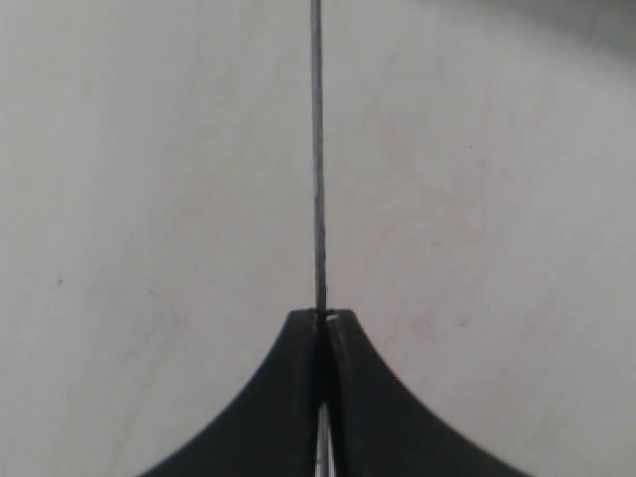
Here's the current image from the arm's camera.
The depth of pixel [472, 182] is 171 millimetres.
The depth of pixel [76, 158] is 216 millimetres.
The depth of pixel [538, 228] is 168 millimetres.
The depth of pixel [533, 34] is 159 millimetres.
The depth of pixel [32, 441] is 249 millimetres.
